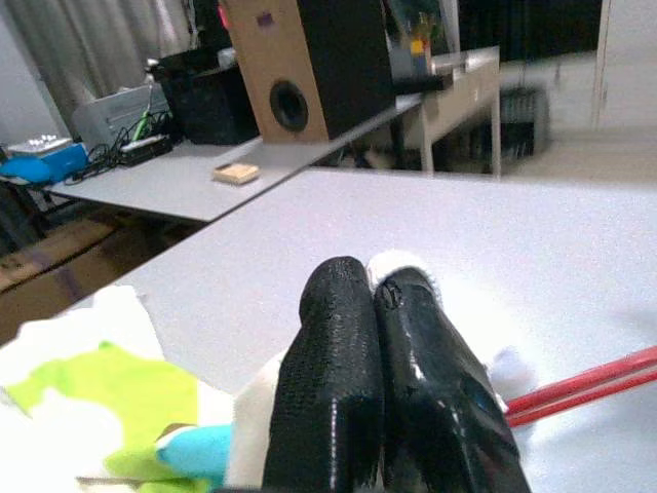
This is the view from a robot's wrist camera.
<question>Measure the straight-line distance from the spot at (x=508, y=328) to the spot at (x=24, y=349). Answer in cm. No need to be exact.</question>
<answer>44 centimetres</answer>
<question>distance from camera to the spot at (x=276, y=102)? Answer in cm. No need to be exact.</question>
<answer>86 centimetres</answer>
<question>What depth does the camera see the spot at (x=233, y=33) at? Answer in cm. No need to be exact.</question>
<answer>84 centimetres</answer>
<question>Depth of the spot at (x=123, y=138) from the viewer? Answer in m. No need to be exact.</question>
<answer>1.16 metres</answer>
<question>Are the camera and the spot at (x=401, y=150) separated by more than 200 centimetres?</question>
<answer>No</answer>
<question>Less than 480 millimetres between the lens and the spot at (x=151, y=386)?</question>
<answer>Yes</answer>
